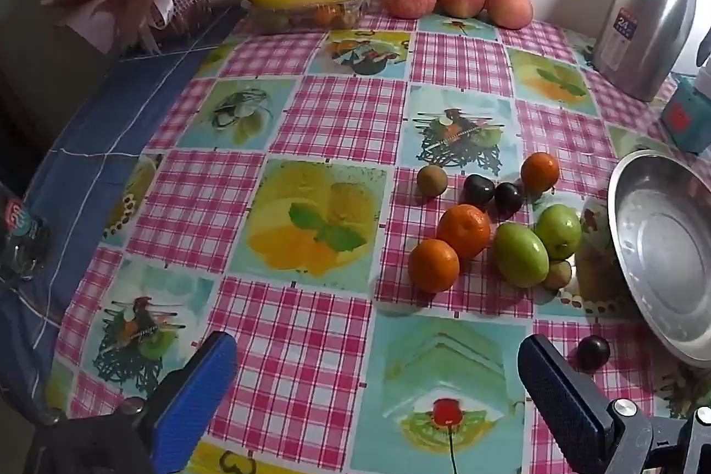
Would the orange at (465, 226) turn out too wide for fingers spreading to 0.07 m?
[A] Yes
[B] No
=> [B] No
Relative position in the image: is the steel plate at (660, 188) right or left of the orange at (465, 226)?
[A] left
[B] right
=> [B] right
